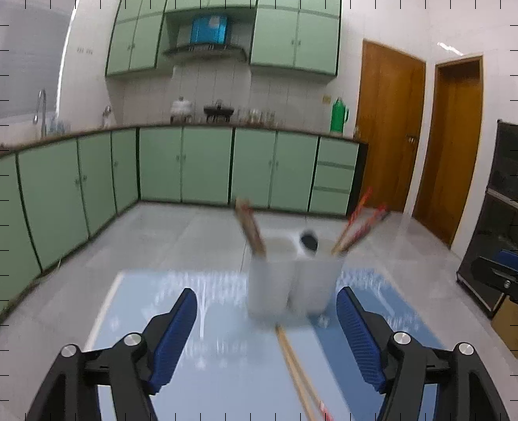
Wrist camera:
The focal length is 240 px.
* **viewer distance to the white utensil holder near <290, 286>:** 1 ft
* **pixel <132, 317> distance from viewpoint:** 1 ft
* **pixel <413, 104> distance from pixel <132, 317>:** 10 ft
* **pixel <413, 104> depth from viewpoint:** 7 ft
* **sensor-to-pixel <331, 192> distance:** 7 ft
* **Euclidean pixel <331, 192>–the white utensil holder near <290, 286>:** 6 ft
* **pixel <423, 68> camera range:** 7 ft
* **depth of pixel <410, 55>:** 7 ft
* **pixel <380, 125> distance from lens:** 8 ft
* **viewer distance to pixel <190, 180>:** 7 ft
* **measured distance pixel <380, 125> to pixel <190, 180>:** 7 ft
